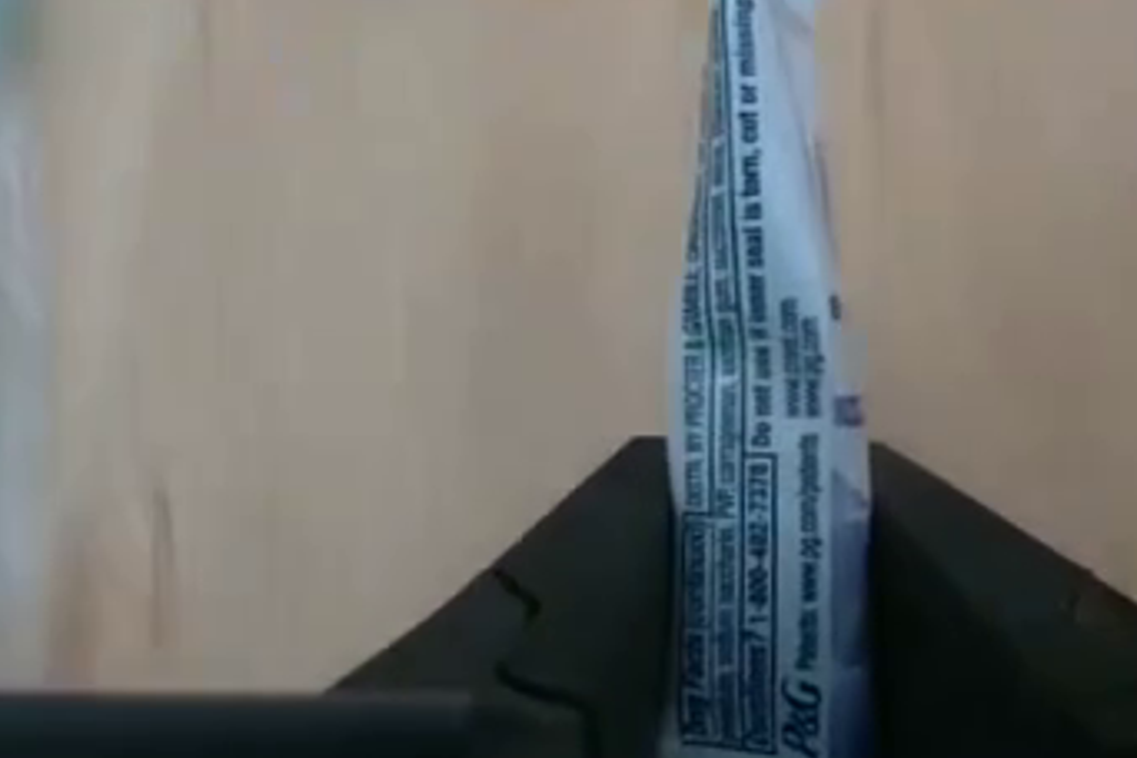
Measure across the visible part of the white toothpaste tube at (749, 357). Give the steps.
Real span: about 1.5 cm
Endpoints: (673, 357), (852, 357)
Span in pixels = 852 - 673 = 179 px
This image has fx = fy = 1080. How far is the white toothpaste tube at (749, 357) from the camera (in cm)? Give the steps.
Depth = focal length * real span / span in pixels = 1080 * 1.5 / 179 = 9.1 cm
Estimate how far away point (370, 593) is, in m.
0.136
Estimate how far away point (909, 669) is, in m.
0.083
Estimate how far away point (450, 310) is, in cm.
14.7
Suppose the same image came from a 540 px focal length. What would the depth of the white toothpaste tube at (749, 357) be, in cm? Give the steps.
Depth = focal length * real span / span in pixels = 540 * 1.5 / 179 = 4.5 cm
